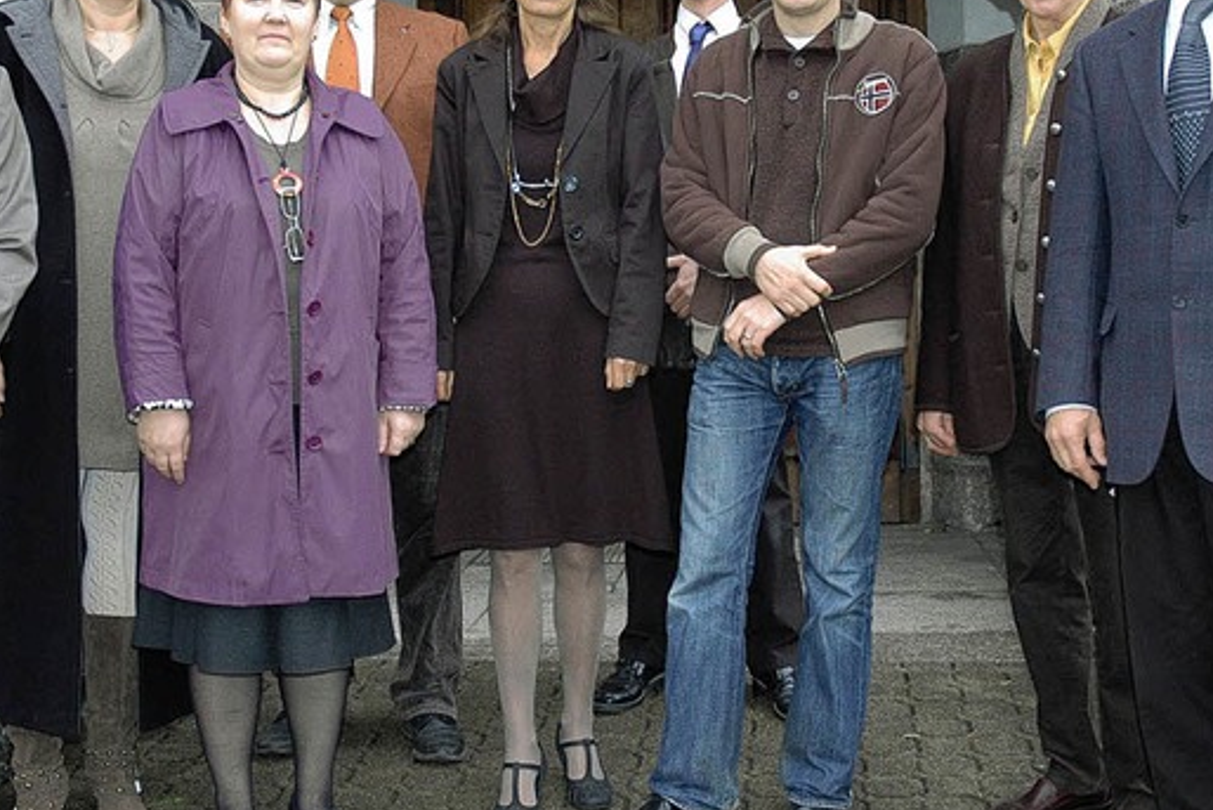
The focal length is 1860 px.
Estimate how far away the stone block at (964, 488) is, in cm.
698.8
